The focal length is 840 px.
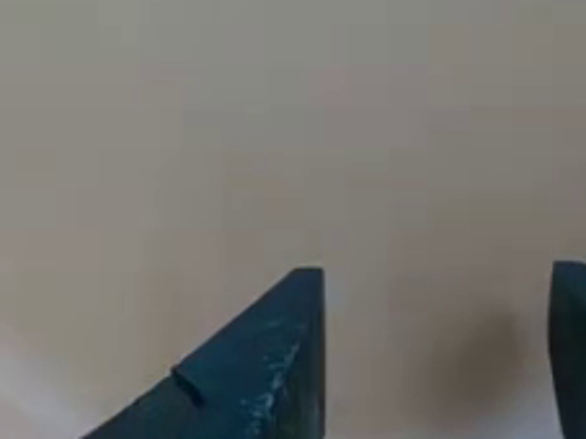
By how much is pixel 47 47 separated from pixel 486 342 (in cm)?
8.4

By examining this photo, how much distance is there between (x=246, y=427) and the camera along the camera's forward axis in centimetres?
6.6

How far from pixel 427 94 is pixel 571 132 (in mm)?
22

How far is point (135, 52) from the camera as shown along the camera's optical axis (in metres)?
0.135

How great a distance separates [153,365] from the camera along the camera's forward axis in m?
0.140

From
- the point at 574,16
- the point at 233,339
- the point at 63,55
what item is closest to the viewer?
the point at 233,339

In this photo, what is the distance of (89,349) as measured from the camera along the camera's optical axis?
14.2cm

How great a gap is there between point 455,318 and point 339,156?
31 mm

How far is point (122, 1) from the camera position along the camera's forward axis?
133mm

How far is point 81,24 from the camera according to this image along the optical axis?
0.444 feet

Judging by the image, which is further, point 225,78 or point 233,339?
point 225,78

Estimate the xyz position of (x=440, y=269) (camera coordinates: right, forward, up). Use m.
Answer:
(0.023, 0.128, -0.008)

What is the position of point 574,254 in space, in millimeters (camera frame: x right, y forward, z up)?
(42, 121, -5)

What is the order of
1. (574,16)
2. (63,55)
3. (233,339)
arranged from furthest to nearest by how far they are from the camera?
1. (63,55)
2. (574,16)
3. (233,339)

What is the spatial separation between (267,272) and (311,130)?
2.4cm

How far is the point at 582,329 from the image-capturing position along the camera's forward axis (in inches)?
3.52

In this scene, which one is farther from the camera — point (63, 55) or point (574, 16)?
point (63, 55)

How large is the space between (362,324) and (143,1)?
0.202 feet

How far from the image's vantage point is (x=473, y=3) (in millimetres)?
121

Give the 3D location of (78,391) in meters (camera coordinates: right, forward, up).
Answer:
(-0.035, 0.142, -0.028)

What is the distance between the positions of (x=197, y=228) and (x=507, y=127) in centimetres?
5.2

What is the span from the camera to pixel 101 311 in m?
0.141
